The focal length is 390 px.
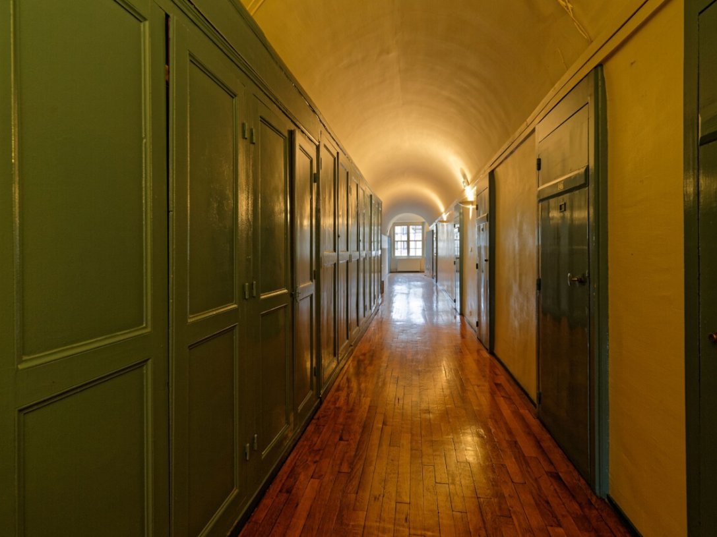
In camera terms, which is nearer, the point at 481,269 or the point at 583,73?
the point at 583,73

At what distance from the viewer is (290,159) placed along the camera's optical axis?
2792mm

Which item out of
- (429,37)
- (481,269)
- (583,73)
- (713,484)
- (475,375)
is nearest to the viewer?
(713,484)

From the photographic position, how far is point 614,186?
213 cm

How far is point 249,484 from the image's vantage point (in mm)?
2096

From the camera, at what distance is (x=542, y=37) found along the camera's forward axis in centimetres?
273

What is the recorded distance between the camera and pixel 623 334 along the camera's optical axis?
2.07 m

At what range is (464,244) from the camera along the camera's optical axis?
26.7ft

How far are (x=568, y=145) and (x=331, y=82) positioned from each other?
2.16 m

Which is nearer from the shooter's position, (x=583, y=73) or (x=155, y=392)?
(x=155, y=392)

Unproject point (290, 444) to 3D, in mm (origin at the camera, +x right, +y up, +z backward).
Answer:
(-483, -1253, -2752)

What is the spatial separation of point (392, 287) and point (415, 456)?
42.0ft

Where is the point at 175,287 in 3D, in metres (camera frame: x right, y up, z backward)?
(-0.69, -0.07, -1.45)

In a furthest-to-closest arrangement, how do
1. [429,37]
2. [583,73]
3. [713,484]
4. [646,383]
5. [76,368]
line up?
[429,37]
[583,73]
[646,383]
[713,484]
[76,368]

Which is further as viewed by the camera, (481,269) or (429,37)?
(481,269)

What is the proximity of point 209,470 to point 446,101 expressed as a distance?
4.62 m

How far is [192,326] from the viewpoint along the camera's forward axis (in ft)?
5.14

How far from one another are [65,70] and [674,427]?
2497mm

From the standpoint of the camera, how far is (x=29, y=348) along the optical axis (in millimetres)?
925

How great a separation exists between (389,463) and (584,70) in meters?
2.80

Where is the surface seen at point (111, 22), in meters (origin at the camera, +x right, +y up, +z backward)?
(-0.74, 0.74, -1.16)

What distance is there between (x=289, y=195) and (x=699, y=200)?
2.26 meters

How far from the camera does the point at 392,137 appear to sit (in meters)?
6.38
